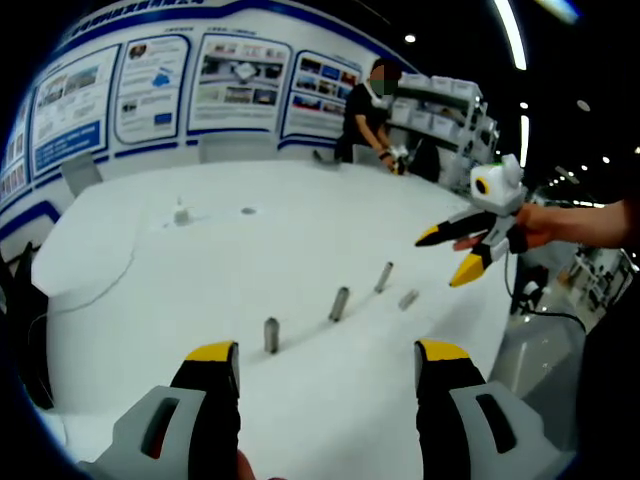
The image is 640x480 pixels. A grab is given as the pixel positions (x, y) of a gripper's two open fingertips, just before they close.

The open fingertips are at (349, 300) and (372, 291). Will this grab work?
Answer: No

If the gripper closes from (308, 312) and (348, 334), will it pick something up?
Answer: No

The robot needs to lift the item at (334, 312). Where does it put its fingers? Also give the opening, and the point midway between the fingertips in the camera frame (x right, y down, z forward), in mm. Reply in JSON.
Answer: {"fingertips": [[326, 301], [351, 310]], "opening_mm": 36, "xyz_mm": [20, 80, 268]}

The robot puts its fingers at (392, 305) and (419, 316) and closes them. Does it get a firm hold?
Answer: No

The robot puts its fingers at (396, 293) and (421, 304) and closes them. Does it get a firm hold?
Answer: Yes

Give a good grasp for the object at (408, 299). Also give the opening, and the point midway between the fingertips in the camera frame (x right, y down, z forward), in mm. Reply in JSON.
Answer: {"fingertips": [[400, 293], [416, 306]], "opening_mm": 36, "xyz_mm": [146, 95, 335]}

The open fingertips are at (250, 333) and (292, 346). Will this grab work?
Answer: Yes

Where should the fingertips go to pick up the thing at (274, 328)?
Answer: [[254, 337], [288, 339]]

